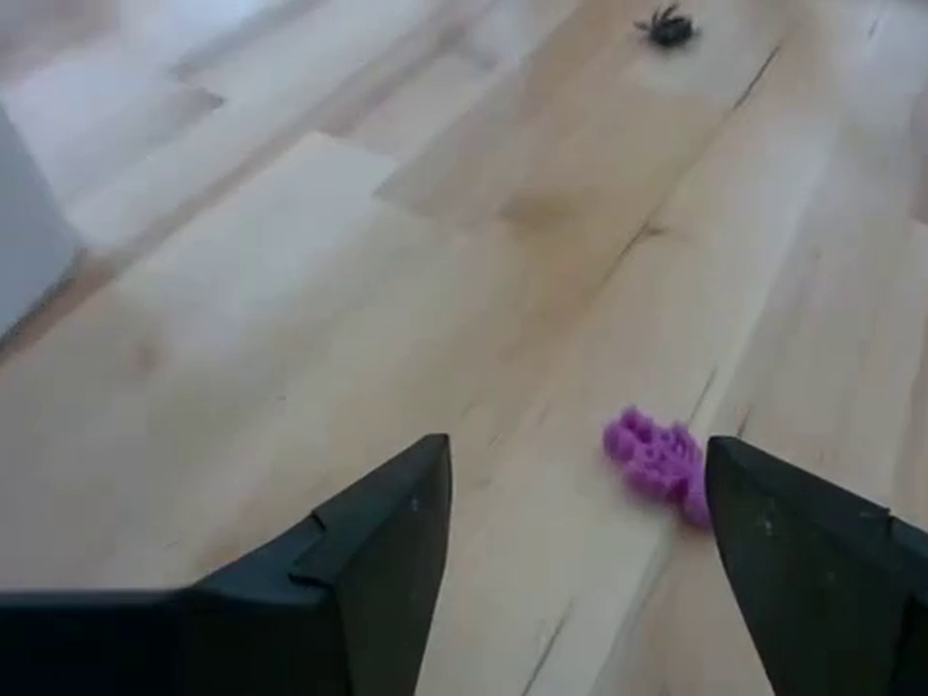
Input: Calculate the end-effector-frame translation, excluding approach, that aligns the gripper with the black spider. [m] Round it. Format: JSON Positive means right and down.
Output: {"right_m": 0.06, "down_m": -0.10}
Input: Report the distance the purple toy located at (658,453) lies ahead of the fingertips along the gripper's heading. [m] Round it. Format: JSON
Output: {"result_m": 0.03}
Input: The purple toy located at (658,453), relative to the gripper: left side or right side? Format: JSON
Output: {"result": "right"}
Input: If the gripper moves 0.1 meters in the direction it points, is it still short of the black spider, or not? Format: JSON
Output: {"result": true}
